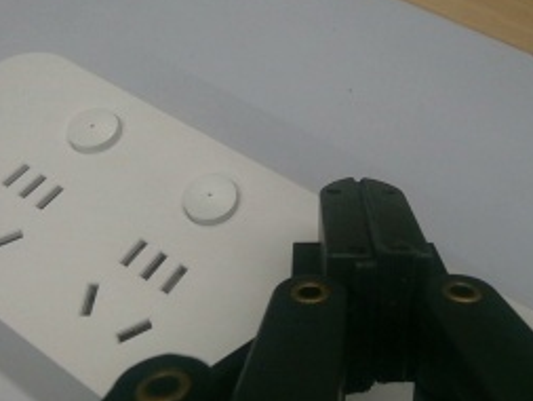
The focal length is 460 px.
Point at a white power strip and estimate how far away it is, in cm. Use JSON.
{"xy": [51, 222], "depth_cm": 11.4}
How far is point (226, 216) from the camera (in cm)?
11.6
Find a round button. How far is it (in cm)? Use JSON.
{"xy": [209, 197], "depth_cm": 11.9}
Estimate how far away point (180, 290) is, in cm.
10.6
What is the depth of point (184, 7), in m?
0.21
